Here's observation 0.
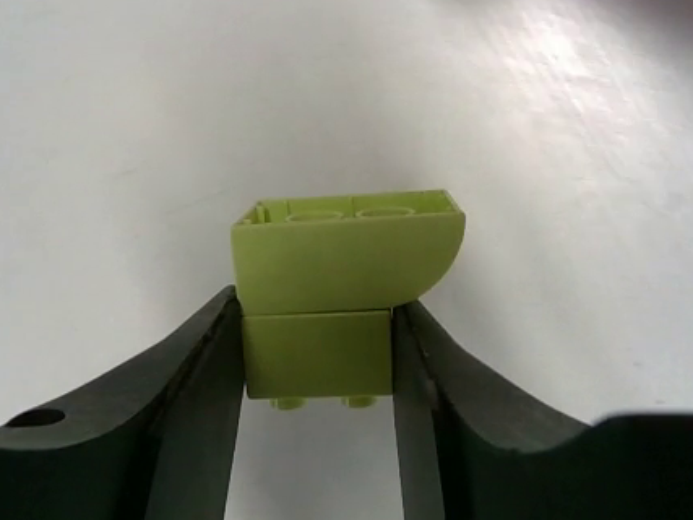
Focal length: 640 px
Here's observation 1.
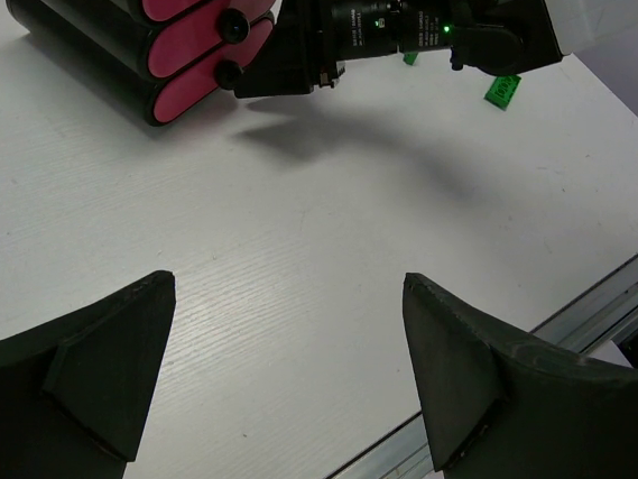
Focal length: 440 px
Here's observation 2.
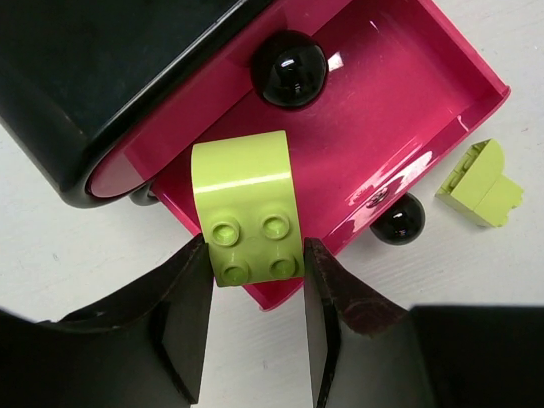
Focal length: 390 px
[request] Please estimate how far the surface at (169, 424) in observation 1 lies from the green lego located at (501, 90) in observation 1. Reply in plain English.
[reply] Taking depth into account, the surface at (169, 424) in observation 1 and the green lego located at (501, 90) in observation 1 are 55.4 cm apart.
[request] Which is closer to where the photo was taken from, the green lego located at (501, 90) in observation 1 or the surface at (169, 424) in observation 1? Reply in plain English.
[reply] Out of the green lego located at (501, 90) in observation 1 and the surface at (169, 424) in observation 1, closest to the camera is the surface at (169, 424) in observation 1.
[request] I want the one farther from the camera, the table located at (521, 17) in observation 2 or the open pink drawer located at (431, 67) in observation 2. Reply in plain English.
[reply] Of the table located at (521, 17) in observation 2 and the open pink drawer located at (431, 67) in observation 2, the one farther from the camera is the table.
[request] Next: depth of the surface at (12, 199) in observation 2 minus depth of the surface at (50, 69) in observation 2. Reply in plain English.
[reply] Behind the surface at (50, 69) in observation 2, at a greater camera distance, sits the surface at (12, 199) in observation 2, by 19.7 cm.
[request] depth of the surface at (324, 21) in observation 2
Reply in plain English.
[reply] The range from the camera to the surface at (324, 21) in observation 2 is 17.1 cm.
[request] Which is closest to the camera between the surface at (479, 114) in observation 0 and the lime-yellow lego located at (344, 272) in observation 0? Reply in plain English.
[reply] Comparing how far the surface at (479, 114) in observation 0 and the lime-yellow lego located at (344, 272) in observation 0 are from the camera, the nearer is the lime-yellow lego located at (344, 272) in observation 0.
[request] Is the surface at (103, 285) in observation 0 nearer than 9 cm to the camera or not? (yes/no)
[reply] No.
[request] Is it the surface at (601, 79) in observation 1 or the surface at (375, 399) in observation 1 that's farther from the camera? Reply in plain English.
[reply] Comparing the surface at (375, 399) in observation 1 and the surface at (601, 79) in observation 1, the more distant object is the surface at (601, 79) in observation 1.
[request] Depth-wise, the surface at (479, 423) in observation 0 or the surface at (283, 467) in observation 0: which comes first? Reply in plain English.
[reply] Of the two, the surface at (479, 423) in observation 0 and the surface at (283, 467) in observation 0, the one nearest the camera is the surface at (479, 423) in observation 0.
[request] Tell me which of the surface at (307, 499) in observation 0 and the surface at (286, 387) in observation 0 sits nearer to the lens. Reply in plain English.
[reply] Of the two, the surface at (307, 499) in observation 0 and the surface at (286, 387) in observation 0, the one nearest the camera is the surface at (286, 387) in observation 0.
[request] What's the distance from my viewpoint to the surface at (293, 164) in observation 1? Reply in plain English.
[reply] From the look of it, the surface at (293, 164) in observation 1 is 46.3 cm from the camera.
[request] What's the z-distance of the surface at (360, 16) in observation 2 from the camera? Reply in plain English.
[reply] From where the picture was taken, the surface at (360, 16) in observation 2 is about 21.8 cm away.
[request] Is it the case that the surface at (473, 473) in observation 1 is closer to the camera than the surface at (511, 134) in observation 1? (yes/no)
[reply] Yes.
